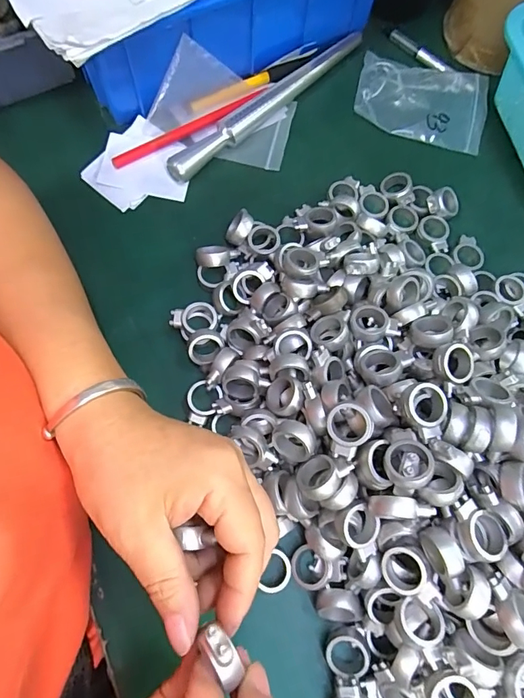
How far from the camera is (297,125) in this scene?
0.384m

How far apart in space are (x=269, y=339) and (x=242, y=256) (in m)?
0.082

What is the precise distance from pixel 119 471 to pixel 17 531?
0.050 m

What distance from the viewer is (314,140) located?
378mm

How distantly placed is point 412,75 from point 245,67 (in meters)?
0.155

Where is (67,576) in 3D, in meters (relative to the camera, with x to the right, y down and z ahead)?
(-0.103, 0.121, 0.223)

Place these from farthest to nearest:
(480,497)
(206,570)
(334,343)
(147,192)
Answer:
(147,192) → (334,343) → (480,497) → (206,570)

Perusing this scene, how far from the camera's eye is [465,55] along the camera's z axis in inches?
16.01

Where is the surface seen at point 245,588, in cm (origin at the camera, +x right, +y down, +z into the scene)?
(-0.7, 10.5, 18.3)

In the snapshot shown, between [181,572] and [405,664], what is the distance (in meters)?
0.146

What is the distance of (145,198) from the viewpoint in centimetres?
35.4

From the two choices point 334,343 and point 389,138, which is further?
point 389,138

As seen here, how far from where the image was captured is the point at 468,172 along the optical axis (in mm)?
379

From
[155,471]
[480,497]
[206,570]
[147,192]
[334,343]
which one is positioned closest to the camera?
[155,471]

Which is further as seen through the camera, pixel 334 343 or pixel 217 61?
pixel 217 61

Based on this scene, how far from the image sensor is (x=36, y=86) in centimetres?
37.5

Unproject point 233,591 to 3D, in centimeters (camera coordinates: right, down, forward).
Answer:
(-1.2, 10.6, 18.4)

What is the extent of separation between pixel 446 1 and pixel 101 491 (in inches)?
21.10

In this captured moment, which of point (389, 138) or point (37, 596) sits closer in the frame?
point (37, 596)

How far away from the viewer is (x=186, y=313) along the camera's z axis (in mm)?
309

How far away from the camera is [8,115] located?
38.1cm

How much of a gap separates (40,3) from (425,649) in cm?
47.6

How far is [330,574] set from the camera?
261mm
